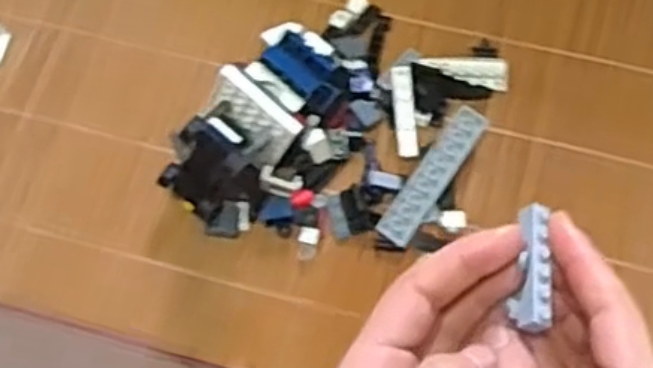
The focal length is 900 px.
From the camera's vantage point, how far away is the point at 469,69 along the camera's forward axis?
1.579 ft

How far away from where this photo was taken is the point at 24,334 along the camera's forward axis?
44.7cm

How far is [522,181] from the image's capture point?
1.528ft

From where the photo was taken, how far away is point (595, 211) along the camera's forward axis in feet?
1.50

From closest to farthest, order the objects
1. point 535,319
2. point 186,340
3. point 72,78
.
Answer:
point 535,319 < point 186,340 < point 72,78

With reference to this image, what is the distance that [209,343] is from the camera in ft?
1.49

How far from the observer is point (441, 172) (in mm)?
460

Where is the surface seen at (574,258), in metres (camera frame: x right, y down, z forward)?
(0.091, 0.027, 0.330)

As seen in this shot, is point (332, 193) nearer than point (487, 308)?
No

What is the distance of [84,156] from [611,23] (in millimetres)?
300

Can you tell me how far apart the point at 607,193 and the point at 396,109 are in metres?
0.12

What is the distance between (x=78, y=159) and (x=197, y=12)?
0.11 metres

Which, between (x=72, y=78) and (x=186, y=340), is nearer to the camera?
(x=186, y=340)

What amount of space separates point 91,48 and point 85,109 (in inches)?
1.48

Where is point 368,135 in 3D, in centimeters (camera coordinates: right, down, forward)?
(2.2, -2.6, 47.7)

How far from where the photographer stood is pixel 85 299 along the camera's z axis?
46.7 cm

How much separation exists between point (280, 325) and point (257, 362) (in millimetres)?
21

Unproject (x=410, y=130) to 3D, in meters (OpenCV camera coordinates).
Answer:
(0.044, -0.028, 0.468)

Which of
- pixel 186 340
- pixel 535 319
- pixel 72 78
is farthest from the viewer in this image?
pixel 72 78

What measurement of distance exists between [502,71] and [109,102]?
0.708 ft

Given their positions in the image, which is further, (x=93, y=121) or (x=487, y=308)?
(x=93, y=121)

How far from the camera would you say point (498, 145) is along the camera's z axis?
0.47 meters

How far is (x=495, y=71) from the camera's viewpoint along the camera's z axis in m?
0.48
